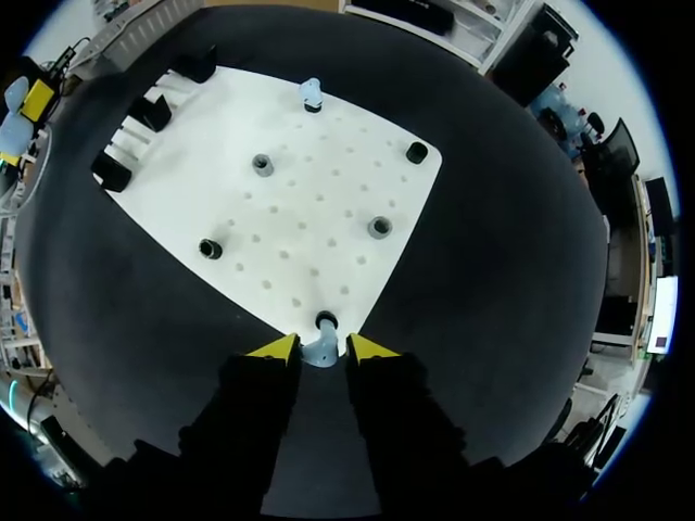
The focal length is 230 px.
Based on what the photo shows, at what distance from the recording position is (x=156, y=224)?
132 millimetres

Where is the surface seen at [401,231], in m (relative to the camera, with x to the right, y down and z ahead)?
(0.043, -0.014, 0.139)

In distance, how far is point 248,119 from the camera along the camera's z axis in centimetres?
14.2

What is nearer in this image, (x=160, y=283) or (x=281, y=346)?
(x=281, y=346)

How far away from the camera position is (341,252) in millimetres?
136

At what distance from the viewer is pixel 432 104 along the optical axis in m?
0.16

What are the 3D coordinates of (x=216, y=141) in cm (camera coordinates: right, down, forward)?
(-8.6, -8.3, 14.0)

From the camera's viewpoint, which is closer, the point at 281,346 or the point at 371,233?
the point at 281,346

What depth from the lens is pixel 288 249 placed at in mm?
135

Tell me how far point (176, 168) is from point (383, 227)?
6.14 inches

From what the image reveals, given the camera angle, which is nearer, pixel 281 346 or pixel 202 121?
pixel 281 346

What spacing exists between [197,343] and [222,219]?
0.285 feet

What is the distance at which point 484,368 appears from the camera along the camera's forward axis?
136 millimetres

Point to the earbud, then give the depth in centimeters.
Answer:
[323,354], 9.5 centimeters

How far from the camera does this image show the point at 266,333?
13.3 centimetres

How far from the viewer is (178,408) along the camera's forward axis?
0.404 feet

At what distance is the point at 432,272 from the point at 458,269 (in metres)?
0.02

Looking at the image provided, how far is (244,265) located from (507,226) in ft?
0.65
